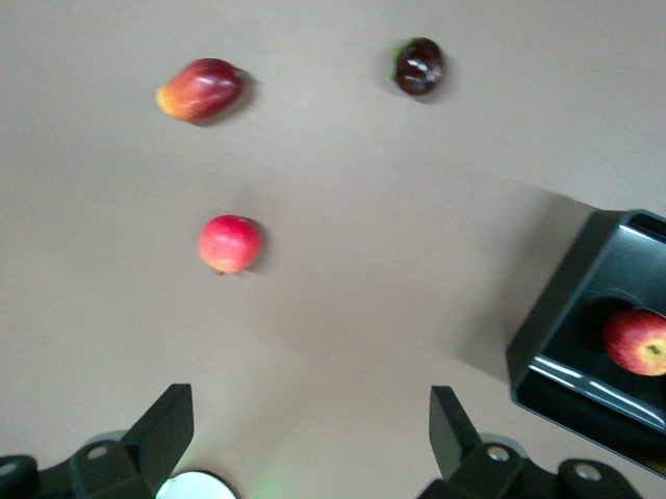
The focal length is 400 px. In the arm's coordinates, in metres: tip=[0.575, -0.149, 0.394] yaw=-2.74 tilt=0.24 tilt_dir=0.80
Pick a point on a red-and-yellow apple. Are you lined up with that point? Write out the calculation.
Red-and-yellow apple: at (230, 239)
Spot straight below the gripper: (393, 246)
Gap right in the image ≈ -0.208 m
Gap up in the image ≈ 0.017 m
Image right, in the arm's axes = (cos(yaw), sin(yaw)) = (cos(-2.74), sin(-2.74)) = (-0.920, -0.391)
Image up, in the arm's axes = (-sin(yaw), cos(yaw)) = (0.391, -0.920)
Move = gap right · image right + gap up · image up = -0.208 · (-0.920, -0.391) + 0.017 · (0.391, -0.920) = (0.198, 0.066) m
New position = tip + move = (0.575, -0.149) + (0.198, 0.066) = (0.773, -0.083) m
Distance to move = √(0.198² + 0.066²) = 0.209 m
Lined up (within 0.02 m)? 0.209 ≥ 0.02, so no
